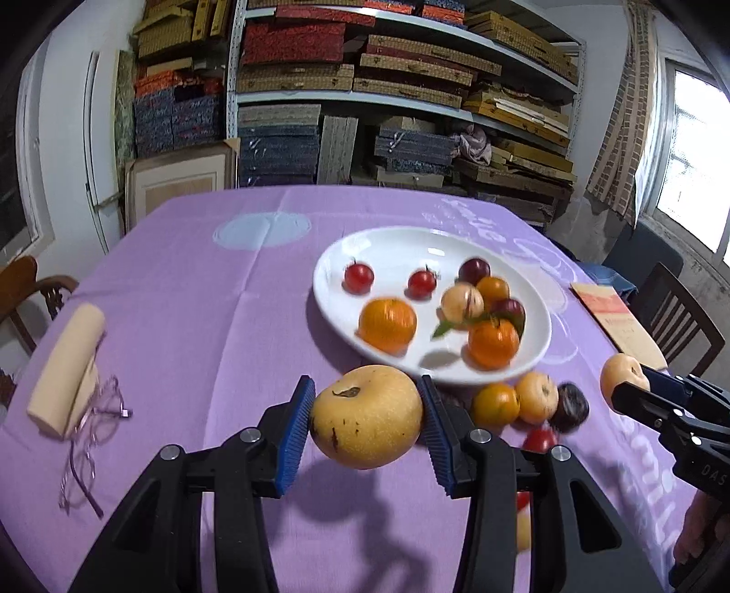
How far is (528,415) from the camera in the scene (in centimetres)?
18.3

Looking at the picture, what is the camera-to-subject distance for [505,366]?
22.3 centimetres

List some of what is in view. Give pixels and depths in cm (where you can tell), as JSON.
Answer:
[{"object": "white plate", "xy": [365, 242], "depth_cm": 34.7}, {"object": "large yellow pear", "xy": [367, 418], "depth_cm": 9.2}, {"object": "cream roll", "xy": [69, 365]}]

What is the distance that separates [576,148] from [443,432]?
203.2cm

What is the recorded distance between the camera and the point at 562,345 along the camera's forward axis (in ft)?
0.92

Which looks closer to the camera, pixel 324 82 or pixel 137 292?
pixel 137 292

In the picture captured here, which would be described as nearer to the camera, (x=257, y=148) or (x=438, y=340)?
(x=438, y=340)

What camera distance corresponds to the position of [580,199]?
50.51 inches

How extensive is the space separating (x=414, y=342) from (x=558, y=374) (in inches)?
6.48

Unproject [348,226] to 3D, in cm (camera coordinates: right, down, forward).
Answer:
(-3.1, -14.2, 45.6)

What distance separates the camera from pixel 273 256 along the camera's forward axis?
0.36 m

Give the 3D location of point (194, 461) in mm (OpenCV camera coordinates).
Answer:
(-52, 46, 64)

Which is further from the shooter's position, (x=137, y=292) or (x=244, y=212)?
(x=244, y=212)

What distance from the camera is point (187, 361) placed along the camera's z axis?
0.693 ft

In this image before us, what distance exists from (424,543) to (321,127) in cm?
145.6

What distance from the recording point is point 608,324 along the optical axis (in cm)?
31.9

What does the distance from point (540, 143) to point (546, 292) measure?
1425mm

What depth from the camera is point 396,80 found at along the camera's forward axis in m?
0.97
